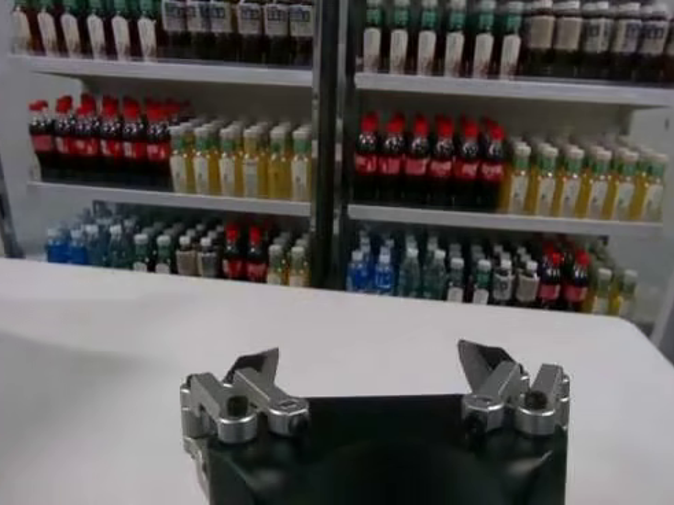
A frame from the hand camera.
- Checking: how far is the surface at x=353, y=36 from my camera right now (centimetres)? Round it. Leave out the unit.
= 116
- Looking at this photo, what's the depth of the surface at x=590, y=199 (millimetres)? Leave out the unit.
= 1218
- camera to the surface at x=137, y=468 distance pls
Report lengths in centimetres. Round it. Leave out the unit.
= 34
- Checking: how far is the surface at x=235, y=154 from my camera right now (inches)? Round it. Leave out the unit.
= 53
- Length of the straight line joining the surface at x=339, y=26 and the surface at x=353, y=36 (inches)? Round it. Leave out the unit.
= 3
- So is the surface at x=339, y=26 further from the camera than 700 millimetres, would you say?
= yes
